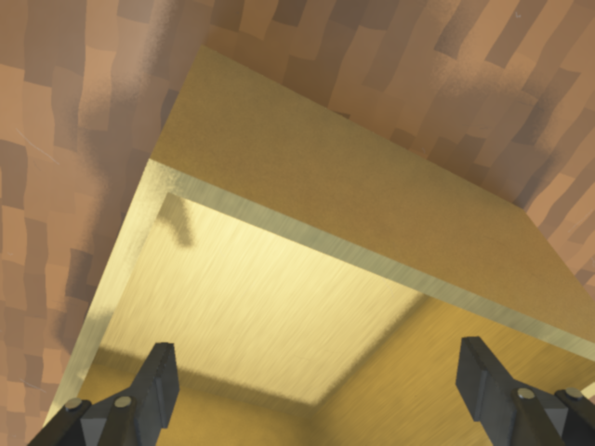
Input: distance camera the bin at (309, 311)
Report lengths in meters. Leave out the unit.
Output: 0.252
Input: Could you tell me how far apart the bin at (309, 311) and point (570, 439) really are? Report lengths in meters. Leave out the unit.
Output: 0.137
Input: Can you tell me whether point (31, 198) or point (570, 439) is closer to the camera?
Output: point (570, 439)
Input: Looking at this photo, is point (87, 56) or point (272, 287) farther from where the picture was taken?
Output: point (272, 287)
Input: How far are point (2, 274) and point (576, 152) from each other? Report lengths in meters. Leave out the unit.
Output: 0.280
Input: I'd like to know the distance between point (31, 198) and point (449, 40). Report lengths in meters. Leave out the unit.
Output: 0.188
